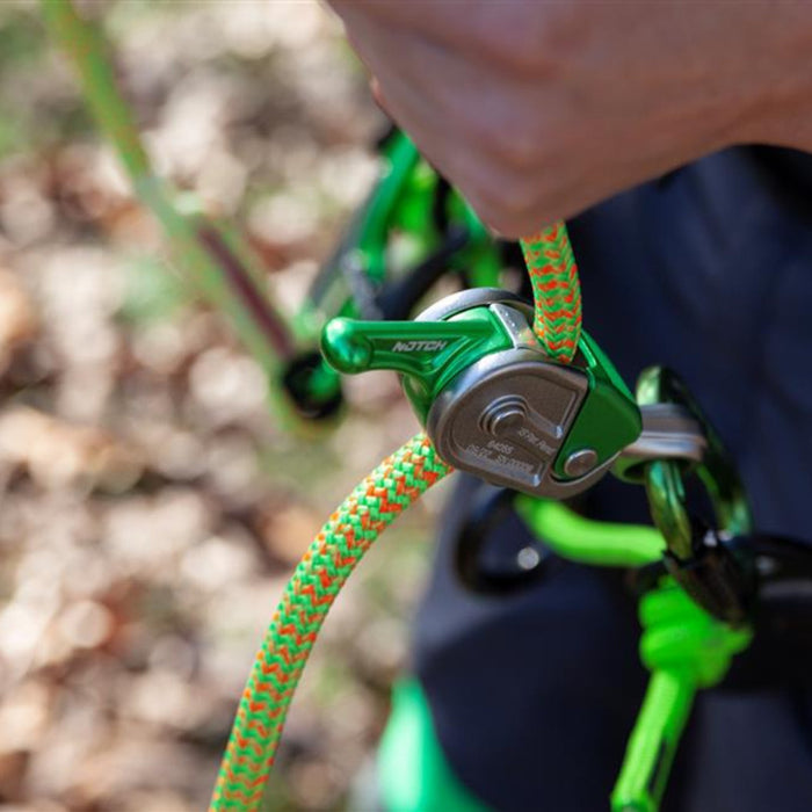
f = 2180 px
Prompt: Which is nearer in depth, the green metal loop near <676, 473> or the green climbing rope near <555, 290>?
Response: green climbing rope

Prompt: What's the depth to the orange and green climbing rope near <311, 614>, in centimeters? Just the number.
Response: 58.8

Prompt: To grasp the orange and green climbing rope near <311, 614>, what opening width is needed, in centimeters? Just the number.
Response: 1.2

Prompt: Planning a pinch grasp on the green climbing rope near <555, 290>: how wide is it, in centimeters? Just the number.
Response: 1.2

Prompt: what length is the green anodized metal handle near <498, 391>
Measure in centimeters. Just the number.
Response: 8.1

